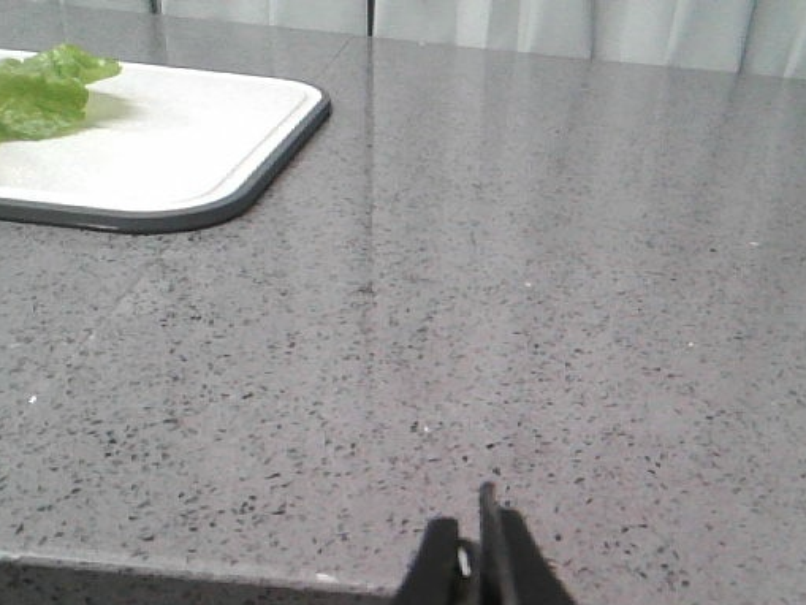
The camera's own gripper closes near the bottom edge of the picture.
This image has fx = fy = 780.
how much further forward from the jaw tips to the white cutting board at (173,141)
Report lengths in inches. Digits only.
12.7
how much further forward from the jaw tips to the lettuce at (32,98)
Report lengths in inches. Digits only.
12.7
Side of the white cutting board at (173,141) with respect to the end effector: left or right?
left
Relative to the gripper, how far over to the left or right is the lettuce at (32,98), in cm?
left 22.4
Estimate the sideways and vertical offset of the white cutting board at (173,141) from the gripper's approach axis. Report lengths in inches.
left 6.1; up 1.4
